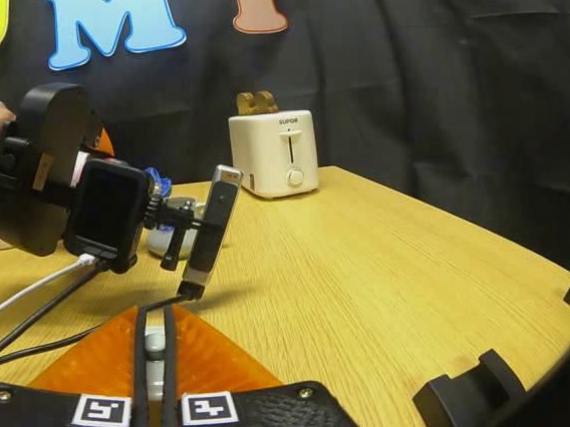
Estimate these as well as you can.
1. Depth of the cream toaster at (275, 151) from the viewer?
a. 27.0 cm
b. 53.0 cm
b
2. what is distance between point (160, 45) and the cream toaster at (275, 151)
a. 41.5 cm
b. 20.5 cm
a
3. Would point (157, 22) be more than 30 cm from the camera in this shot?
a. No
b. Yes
b
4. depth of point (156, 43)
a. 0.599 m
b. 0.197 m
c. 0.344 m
a
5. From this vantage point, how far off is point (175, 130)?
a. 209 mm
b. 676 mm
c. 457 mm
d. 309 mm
b
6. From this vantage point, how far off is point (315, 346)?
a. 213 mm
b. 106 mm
a
